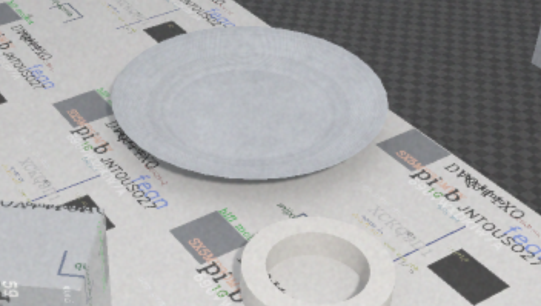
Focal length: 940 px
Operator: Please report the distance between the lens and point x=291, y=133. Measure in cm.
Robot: 86.3 centimeters
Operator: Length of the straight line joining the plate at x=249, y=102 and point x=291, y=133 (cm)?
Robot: 6.1 centimeters
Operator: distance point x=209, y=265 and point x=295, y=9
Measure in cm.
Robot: 217.1 centimeters
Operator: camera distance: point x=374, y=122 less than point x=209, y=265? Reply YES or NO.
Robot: NO
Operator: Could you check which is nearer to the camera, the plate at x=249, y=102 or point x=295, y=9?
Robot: the plate at x=249, y=102
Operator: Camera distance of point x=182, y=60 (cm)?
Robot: 93.8 centimeters
